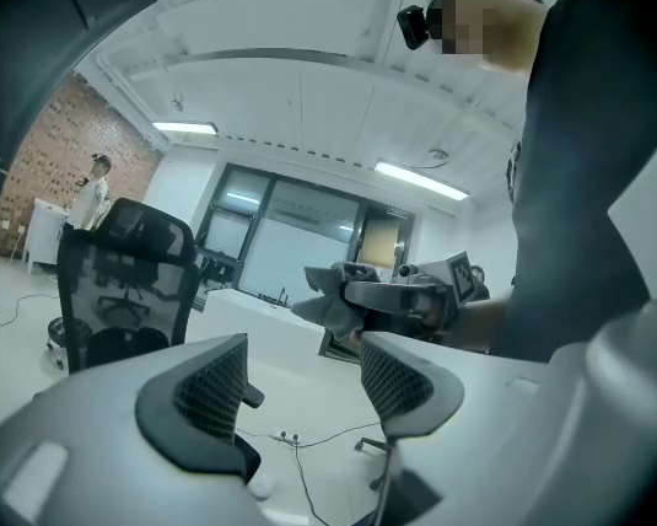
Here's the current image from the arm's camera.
> At what distance from the camera does the cloth at <333, 300> appear? Give it in m.
0.20 metres
> Let me check the distance from the cloth at <333, 300> to point <254, 144>. Give it in m.
3.40 metres
> Between point <319, 316> and point <242, 146>, which is further from where the shot was taken?
point <242, 146>
> For this image, is point <156, 159> less than 5 metres away from the camera? True or false?
true
> At what distance from the camera does point <264, 294> appear? Give it in m.
2.91 metres
